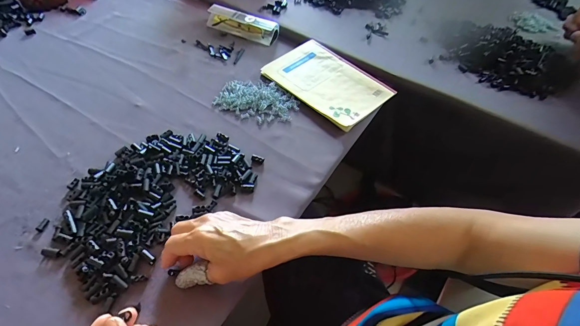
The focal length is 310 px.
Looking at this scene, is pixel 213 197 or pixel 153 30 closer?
pixel 213 197

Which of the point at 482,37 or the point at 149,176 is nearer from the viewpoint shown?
the point at 149,176

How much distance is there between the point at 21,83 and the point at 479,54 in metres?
0.845

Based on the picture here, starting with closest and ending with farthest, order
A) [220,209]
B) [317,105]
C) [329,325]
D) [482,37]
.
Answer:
[220,209] < [329,325] < [317,105] < [482,37]

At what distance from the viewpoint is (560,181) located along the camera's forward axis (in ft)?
1.857

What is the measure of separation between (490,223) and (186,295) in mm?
329

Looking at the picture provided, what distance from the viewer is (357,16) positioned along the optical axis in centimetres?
75.4

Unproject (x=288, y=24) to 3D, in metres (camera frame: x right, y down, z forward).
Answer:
(-0.003, -0.311, 0.708)

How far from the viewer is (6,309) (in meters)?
0.324

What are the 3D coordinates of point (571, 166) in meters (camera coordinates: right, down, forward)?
(0.471, 0.005, 0.526)

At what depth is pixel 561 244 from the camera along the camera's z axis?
0.885ft

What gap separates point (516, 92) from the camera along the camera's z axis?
1.920 ft

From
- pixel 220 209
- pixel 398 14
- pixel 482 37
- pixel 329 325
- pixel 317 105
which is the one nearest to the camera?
pixel 220 209

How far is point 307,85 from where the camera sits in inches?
22.43

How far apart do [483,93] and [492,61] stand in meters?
0.084

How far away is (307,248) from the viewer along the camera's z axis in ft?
1.040

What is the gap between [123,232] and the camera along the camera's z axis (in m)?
0.367

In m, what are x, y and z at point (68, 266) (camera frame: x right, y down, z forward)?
(-0.246, 0.116, 0.350)

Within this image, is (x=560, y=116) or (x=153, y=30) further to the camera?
(x=153, y=30)

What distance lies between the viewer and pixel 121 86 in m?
0.550

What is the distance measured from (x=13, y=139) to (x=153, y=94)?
20.8 cm

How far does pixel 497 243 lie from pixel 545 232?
40 mm

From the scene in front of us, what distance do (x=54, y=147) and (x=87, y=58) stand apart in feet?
0.754
